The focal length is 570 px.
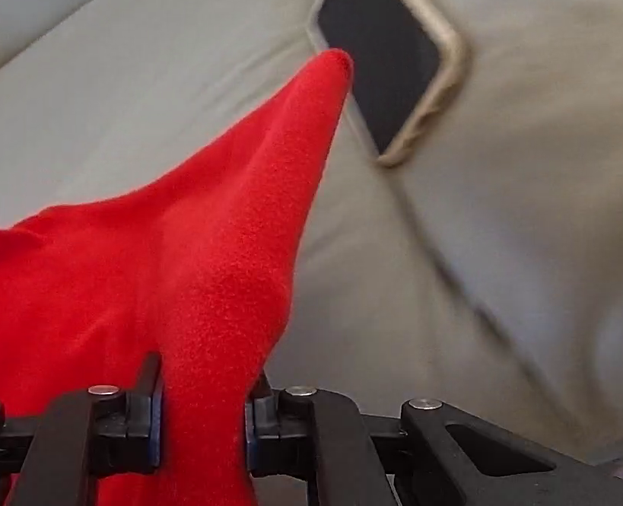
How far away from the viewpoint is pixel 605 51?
195 millimetres

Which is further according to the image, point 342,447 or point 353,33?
point 353,33

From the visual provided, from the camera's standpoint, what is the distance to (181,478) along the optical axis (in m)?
0.103

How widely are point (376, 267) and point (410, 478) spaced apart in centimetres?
18.5

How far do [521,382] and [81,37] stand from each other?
0.557 metres

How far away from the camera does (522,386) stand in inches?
8.36

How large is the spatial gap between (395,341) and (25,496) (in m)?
0.199

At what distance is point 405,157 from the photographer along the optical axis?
0.289m

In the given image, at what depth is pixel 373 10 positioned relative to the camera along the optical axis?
316 mm

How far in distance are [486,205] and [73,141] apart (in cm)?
36.0

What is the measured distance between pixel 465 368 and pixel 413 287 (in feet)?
0.155

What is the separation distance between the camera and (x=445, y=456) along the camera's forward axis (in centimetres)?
7.8

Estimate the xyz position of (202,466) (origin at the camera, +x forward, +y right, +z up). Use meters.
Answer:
(0.104, -0.020, -0.042)

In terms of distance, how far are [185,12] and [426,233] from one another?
1.099 ft

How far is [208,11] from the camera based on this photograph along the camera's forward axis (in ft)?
1.507

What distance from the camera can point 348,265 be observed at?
0.276 metres

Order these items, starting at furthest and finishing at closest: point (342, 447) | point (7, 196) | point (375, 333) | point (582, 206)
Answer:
1. point (7, 196)
2. point (375, 333)
3. point (582, 206)
4. point (342, 447)

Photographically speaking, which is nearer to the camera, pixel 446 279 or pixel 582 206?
pixel 582 206

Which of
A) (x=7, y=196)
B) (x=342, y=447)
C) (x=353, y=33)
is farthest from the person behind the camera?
(x=7, y=196)

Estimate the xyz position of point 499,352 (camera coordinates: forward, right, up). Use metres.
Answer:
(0.223, 0.078, -0.040)

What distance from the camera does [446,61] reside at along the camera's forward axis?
0.256m

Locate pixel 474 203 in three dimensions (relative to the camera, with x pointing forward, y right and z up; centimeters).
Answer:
(24.2, 7.2, 2.1)

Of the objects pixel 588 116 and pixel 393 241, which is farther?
pixel 393 241
